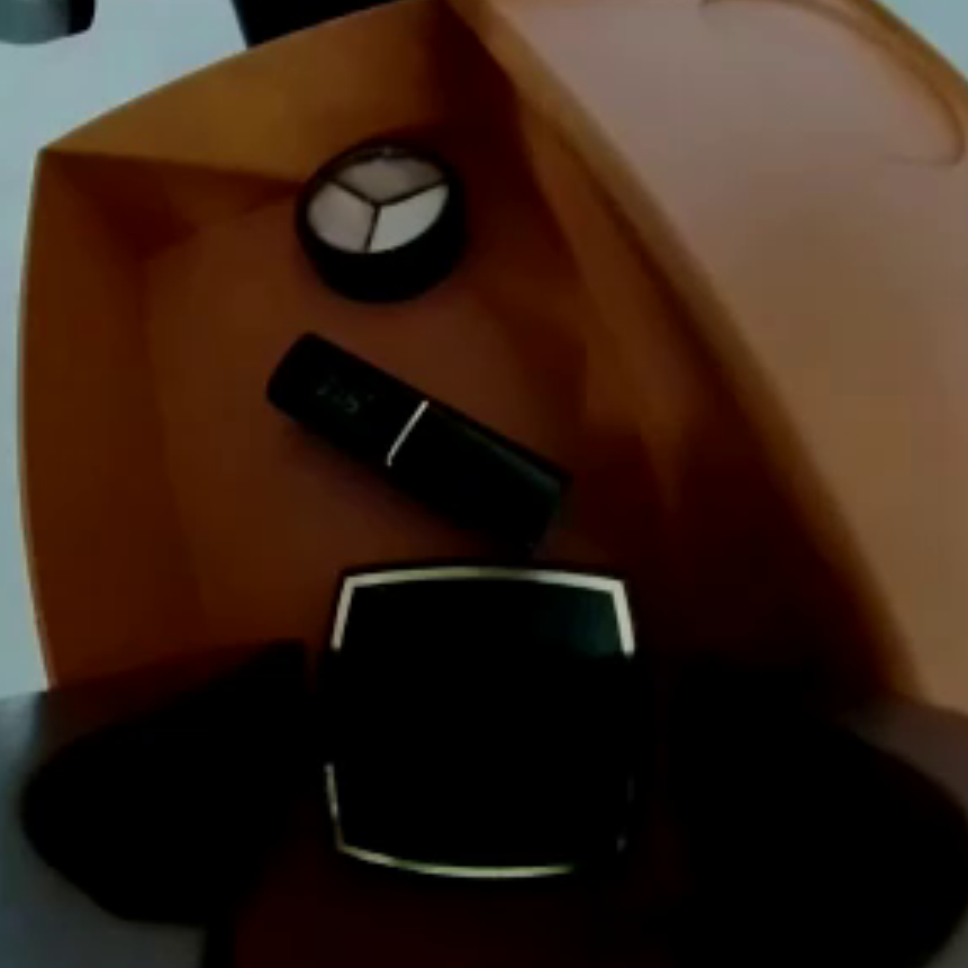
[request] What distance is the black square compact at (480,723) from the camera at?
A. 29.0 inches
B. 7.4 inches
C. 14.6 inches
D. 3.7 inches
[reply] D.
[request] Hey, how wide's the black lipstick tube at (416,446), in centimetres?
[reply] 2.0 centimetres
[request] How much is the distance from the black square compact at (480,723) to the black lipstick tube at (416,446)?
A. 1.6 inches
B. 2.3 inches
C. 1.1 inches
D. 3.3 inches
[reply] B.
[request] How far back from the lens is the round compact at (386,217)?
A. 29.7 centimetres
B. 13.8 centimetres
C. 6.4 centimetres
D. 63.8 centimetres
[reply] B.
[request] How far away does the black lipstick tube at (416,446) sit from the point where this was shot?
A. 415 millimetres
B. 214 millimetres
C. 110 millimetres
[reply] C.
